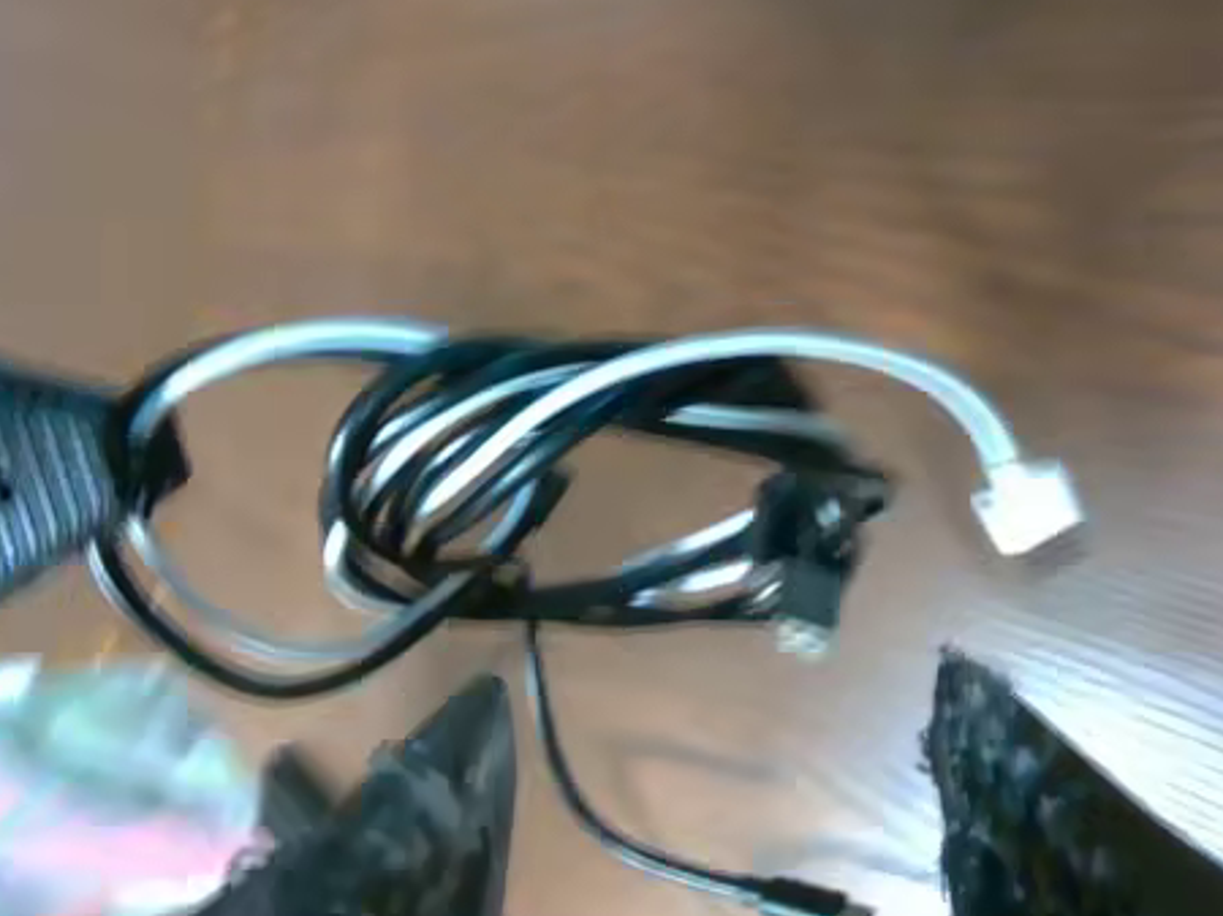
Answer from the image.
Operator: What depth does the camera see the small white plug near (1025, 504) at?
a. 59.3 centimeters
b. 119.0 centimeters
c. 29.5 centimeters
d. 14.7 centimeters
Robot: c
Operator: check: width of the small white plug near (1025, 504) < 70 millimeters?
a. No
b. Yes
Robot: b
